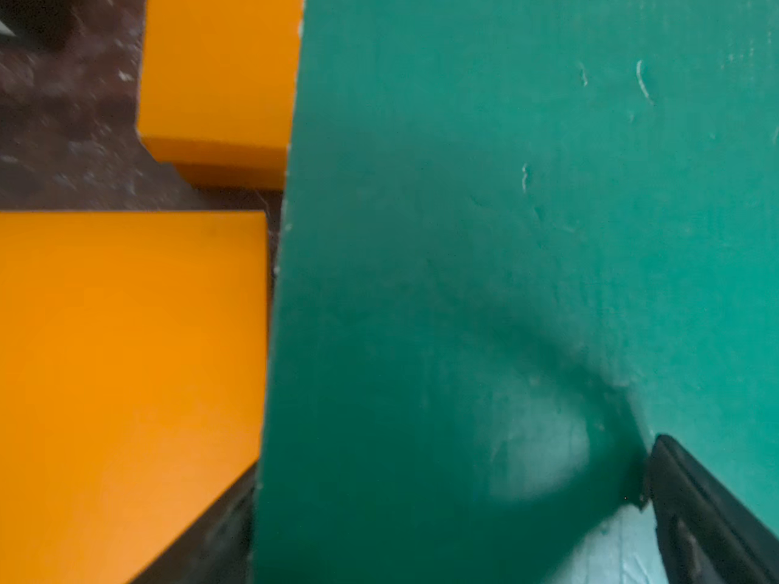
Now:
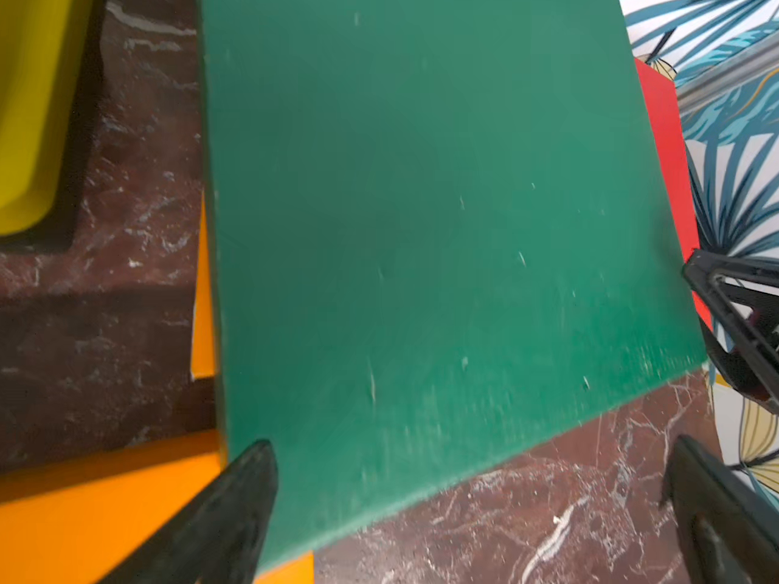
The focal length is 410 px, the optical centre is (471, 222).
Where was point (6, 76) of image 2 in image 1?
out of view
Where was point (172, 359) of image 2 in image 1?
[164, 173]
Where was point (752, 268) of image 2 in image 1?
moved
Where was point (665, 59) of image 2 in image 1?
out of view
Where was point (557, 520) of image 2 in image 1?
hidden
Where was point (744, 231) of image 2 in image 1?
out of view
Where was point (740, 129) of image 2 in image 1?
out of view
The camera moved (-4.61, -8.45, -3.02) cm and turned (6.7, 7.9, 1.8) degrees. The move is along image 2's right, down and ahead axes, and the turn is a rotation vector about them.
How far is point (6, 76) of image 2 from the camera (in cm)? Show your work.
Same point in image 1: out of view, so can't triangulate
Depth by eye ≈ 15.8 cm
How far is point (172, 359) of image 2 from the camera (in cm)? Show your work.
Same point in image 1: (164, 173)
Lens distortion: small, but non-square pixels can throw off triangulation
Depth by eye ≈ 29.4 cm
